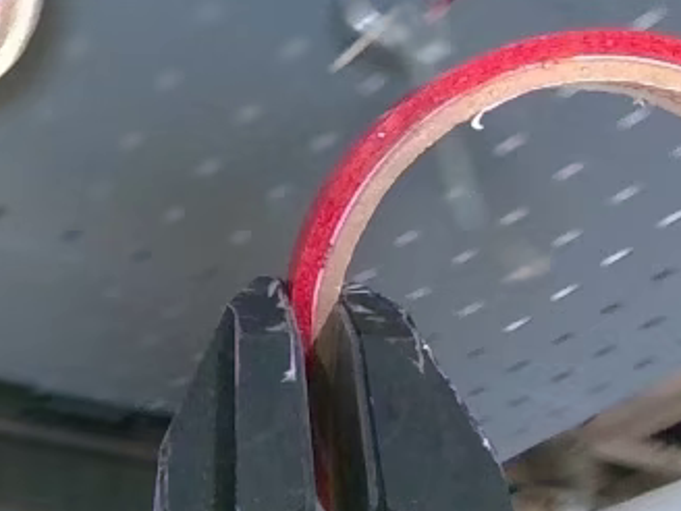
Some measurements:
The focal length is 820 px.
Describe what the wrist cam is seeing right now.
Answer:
Two black gripper fingers are closed around the edge of a red ring with a tan inner layer, which looks like a roll of tape. Behind it is a dark grey surface with a pattern of small light and dark marks. A pale rounded object is partly visible in the top left corner, and some blurry items sit near the top.
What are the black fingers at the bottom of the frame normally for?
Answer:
Gripping and holding objects
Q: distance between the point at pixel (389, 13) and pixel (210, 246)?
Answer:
About 98mm, straight-line.
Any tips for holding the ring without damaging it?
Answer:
Pinch it across its wall with light force so the ring doesn't get squashed out of shape.
